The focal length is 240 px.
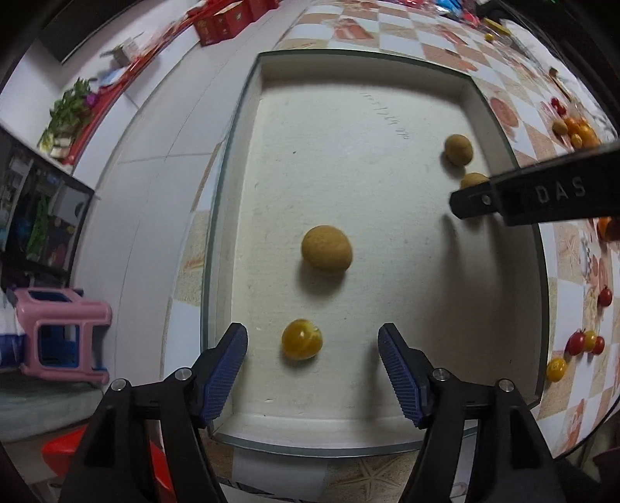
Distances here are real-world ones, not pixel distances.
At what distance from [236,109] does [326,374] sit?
0.183 metres

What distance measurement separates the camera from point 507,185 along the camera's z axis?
62 mm

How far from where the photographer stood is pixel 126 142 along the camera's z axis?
36.80 inches

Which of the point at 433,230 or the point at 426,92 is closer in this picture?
the point at 433,230

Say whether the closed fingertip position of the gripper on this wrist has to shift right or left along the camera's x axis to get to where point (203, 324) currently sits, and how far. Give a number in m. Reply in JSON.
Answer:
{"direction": "left", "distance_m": 0.054}

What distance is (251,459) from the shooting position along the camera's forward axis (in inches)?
4.68

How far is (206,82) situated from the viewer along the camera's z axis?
974 mm

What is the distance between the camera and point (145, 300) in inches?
29.29

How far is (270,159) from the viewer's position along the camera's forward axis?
0.160m

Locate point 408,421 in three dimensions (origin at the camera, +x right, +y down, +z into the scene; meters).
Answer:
(0.060, 0.099, 0.118)

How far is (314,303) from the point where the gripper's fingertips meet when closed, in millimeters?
14

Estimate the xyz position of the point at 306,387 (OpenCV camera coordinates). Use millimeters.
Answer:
(-4, 74, 129)

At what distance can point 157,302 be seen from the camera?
0.739 metres

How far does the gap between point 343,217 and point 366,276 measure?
0.128 feet

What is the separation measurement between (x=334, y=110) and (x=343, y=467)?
0.876ft

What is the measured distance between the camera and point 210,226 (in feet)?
0.386

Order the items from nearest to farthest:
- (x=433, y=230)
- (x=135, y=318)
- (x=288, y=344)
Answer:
(x=288, y=344)
(x=433, y=230)
(x=135, y=318)

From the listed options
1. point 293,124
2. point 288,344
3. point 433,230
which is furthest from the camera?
point 293,124

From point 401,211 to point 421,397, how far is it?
11.5 centimetres

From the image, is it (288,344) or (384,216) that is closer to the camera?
(288,344)

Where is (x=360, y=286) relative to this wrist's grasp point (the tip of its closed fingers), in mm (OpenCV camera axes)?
(28, -22, 8)

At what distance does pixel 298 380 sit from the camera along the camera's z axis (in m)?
0.130

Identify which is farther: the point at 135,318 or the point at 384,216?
the point at 135,318

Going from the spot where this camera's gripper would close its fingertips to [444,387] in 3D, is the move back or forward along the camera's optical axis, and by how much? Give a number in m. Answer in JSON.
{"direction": "back", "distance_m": 0.065}

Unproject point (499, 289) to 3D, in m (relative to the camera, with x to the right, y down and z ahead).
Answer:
(0.134, 0.018, 0.133)

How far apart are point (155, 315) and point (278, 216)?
2.730ft

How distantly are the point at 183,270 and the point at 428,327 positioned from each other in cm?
16.6
